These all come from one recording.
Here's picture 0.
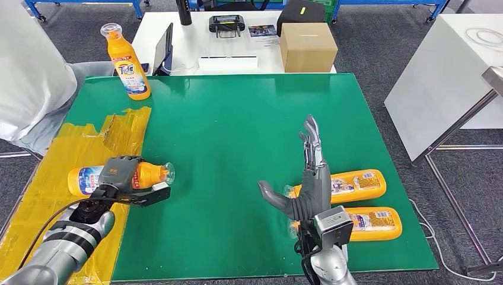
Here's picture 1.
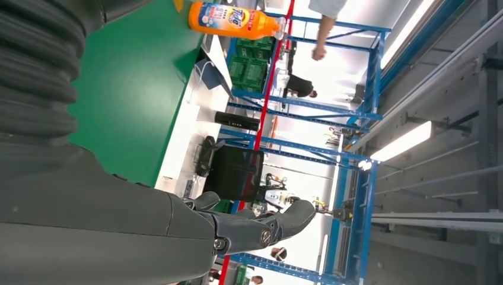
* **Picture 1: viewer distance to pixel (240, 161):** 2.16 m
